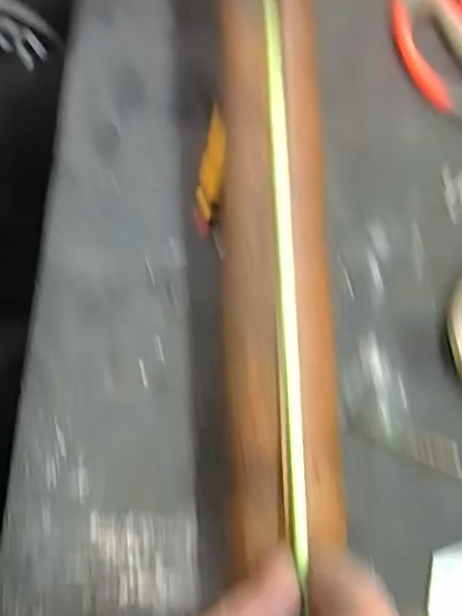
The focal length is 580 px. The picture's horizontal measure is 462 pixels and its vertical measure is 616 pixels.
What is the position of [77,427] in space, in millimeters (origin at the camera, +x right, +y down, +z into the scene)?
(-74, 57, 277)

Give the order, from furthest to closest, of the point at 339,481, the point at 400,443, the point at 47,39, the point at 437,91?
the point at 47,39, the point at 437,91, the point at 400,443, the point at 339,481

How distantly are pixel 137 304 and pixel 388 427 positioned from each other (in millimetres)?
136

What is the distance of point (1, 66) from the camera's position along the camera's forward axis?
0.662m

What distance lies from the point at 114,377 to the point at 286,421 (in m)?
0.090

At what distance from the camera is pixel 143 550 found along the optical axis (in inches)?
10.65

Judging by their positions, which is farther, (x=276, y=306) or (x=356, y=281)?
(x=356, y=281)

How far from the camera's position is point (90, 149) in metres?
0.297

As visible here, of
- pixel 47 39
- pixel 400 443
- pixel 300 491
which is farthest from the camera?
pixel 47 39

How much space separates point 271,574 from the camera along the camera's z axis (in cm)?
22.1

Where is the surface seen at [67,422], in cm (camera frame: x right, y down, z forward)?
(-7.9, 5.5, 27.8)

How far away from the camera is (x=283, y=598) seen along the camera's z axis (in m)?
0.214

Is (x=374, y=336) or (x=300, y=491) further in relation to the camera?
(x=374, y=336)

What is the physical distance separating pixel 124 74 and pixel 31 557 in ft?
0.804

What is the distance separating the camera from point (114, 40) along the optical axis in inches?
12.30

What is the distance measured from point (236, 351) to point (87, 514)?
10.4 cm

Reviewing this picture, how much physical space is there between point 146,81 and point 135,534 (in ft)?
0.752

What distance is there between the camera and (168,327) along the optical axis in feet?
0.943

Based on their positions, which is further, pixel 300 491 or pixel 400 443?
pixel 400 443

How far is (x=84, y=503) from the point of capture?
0.269m

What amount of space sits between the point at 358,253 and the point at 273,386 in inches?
3.69

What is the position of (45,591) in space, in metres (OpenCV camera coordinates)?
(-0.084, 0.127, 0.263)

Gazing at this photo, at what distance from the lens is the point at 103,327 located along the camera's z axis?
0.941ft
